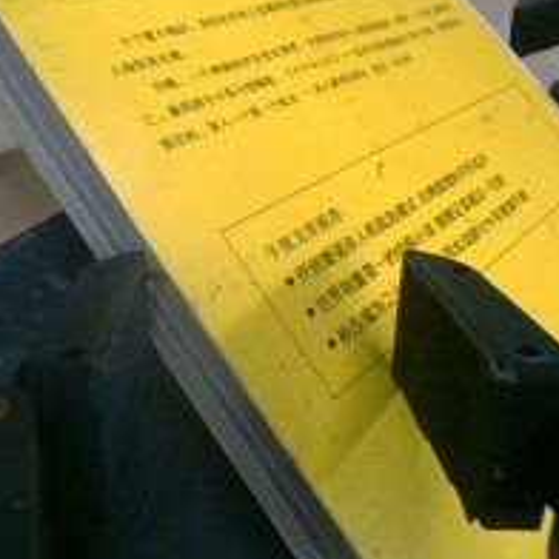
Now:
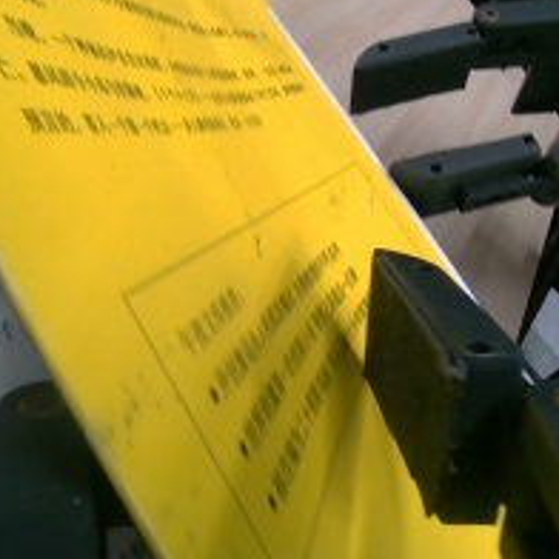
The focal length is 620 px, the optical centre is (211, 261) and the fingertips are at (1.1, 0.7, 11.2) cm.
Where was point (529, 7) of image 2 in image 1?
out of view
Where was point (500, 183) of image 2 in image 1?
out of view
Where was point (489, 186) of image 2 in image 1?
out of view
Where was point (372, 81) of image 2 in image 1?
[530, 22]
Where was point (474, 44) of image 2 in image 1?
out of view
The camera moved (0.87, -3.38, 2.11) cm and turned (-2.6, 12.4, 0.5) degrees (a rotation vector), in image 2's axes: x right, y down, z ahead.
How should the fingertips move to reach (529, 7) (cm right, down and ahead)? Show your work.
Match in image 1: out of view, so can't triangulate
Depth by eye ~ 19.2 cm
Right of the camera = (x - centre x) * depth / focal length = (529 - 211) * 19.2 / 620 = 9.8 cm
Down from the camera = (y - centre y) * depth / focal length = (7 - 261) * 19.2 / 620 = -7.9 cm
From the fingertips = (right, down, depth) - fingertips = (9.8, -7.9, 19.2) - (1.1, 0.7, 11.2) = (8.7, -8.6, 8.0) cm
Is that point where the fingertips would close? no
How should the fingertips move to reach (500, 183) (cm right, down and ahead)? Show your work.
Match in image 1: out of view, so can't triangulate
Depth by eye ~ 17.0 cm
Right of the camera = (x - centre x) * depth / focal length = (500 - 211) * 17.0 / 620 = 7.9 cm
Down from the camera = (y - centre y) * depth / focal length = (183 - 261) * 17.0 / 620 = -2.1 cm
From the fingertips = (right, down, depth) - fingertips = (7.9, -2.1, 17.0) - (1.1, 0.7, 11.2) = (6.8, -2.8, 5.8) cm
Is that point where the fingertips would close? no
